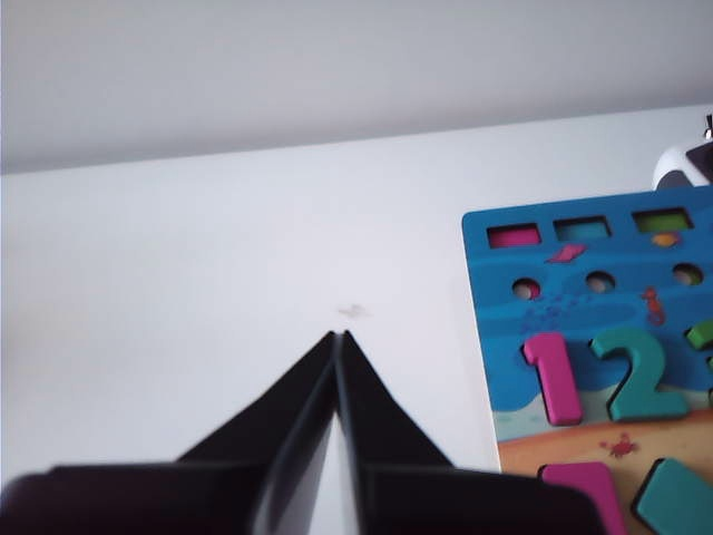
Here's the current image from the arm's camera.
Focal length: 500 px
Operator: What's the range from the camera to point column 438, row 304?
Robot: 0.314 metres
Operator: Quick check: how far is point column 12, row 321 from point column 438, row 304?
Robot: 0.304 metres
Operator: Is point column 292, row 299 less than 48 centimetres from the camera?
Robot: Yep
